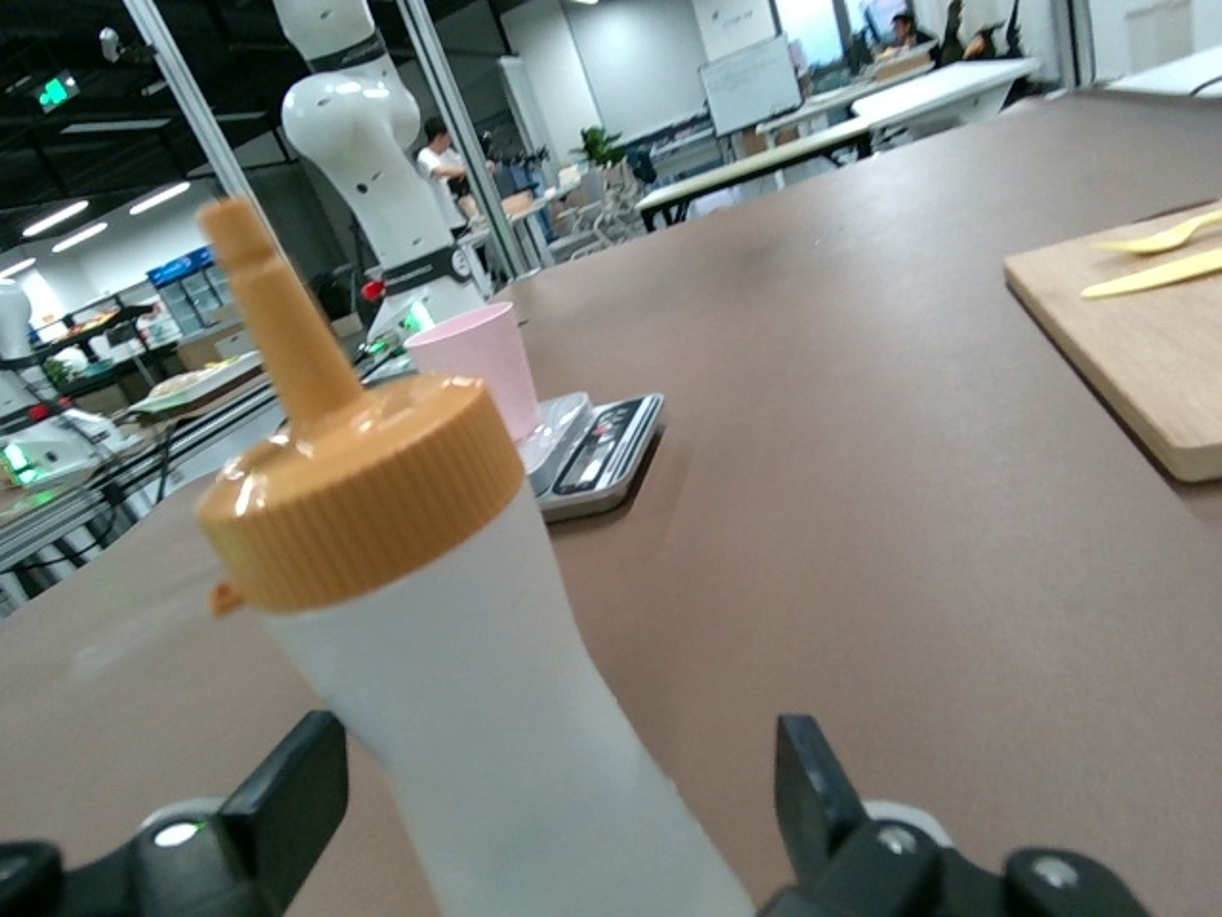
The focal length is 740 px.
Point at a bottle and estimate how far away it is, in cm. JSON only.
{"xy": [480, 707], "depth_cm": 12.0}
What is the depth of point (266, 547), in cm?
10.3
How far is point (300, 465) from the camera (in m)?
0.106
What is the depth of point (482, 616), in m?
0.116
